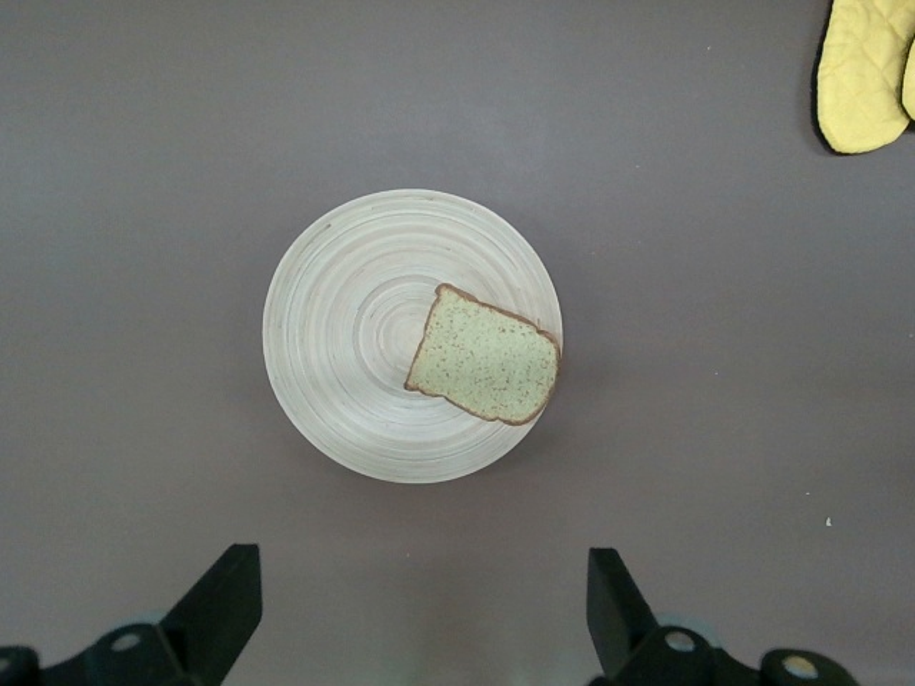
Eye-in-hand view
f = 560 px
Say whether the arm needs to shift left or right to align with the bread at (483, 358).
Pretty sure it's right.
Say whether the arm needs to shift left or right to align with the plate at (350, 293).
Pretty sure it's left.
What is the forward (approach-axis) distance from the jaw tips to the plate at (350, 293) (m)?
Looks like 0.407 metres.
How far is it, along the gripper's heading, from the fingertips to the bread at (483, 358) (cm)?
Around 38.8 centimetres to go.
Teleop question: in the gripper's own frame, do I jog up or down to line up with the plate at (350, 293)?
You'd move up.
